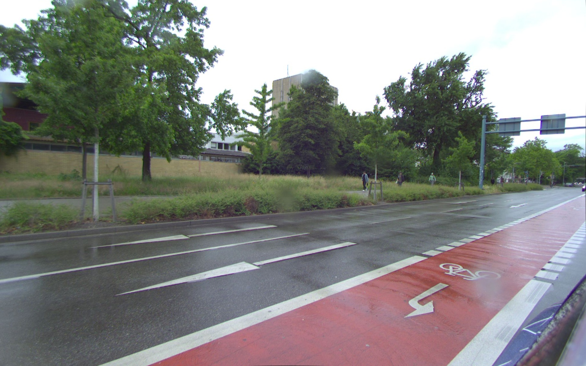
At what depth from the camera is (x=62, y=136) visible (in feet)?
46.4

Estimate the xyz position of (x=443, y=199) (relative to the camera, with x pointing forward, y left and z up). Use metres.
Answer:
(22.01, -11.19, -1.40)

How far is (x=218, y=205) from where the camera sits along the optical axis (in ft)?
33.3

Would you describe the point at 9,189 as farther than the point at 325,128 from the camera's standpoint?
No

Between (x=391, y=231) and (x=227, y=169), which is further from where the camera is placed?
(x=227, y=169)

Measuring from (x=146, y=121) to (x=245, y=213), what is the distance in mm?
6522

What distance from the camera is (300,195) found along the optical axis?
41.9 feet

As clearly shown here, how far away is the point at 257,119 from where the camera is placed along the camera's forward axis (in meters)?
24.8

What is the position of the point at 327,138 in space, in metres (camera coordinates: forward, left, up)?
(28.74, -3.64, 3.80)

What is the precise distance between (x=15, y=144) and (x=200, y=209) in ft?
64.6

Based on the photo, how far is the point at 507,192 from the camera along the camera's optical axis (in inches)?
1332

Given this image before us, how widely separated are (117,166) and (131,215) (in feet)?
67.9

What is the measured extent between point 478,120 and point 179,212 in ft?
144

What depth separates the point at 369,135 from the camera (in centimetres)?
1758

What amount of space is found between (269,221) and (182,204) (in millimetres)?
3263

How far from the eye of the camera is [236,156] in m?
35.7

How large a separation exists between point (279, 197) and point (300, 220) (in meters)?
1.29

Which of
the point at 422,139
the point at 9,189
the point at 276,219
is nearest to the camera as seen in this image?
the point at 276,219

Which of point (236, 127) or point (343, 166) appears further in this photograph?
point (343, 166)

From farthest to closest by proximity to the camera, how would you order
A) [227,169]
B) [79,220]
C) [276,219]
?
[227,169]
[276,219]
[79,220]

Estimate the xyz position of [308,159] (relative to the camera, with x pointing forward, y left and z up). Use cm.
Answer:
(2912, -189, 184)

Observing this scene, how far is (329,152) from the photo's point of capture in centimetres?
2914

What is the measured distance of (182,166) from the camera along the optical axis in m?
30.6
